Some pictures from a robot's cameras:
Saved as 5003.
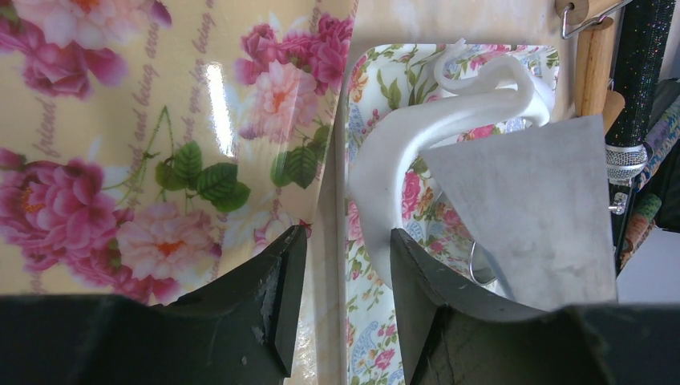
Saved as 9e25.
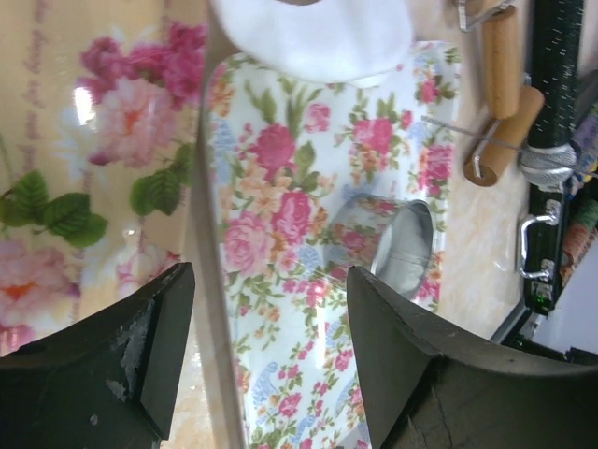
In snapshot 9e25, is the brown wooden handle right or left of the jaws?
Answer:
right
